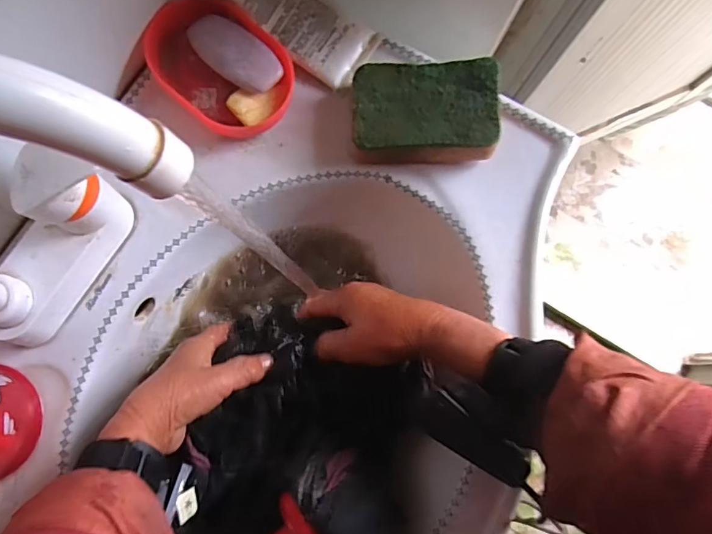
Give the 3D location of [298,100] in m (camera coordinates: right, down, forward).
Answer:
(-0.050, -0.136, 0.407)

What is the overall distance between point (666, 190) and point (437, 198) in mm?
1577

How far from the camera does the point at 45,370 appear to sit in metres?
0.338

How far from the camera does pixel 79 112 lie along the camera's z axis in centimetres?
13.6

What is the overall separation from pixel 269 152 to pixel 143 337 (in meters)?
0.190

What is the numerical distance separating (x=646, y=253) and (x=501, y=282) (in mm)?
1057

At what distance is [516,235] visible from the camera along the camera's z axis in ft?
1.279

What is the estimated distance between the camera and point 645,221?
4.189 ft

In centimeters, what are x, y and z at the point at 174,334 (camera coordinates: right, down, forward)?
(-17.2, 6.4, 43.6)

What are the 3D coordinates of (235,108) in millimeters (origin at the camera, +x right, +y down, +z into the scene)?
(-97, -124, 382)

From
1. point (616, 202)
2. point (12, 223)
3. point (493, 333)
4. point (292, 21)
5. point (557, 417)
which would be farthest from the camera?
point (616, 202)

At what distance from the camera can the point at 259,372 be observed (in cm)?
36.2

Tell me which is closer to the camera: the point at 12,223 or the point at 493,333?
the point at 493,333

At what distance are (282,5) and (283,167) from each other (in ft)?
0.431

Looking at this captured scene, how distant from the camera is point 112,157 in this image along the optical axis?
0.484ft

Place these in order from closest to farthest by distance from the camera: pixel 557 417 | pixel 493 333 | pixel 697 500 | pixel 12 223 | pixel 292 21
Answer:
1. pixel 697 500
2. pixel 557 417
3. pixel 493 333
4. pixel 12 223
5. pixel 292 21

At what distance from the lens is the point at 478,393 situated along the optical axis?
30.0cm

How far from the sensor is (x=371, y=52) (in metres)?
0.414

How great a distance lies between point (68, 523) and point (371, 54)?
1.285 feet

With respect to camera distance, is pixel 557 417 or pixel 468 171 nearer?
pixel 557 417

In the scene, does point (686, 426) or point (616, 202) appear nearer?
point (686, 426)

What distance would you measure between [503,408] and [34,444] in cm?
32.9

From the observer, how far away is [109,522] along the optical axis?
0.781 ft
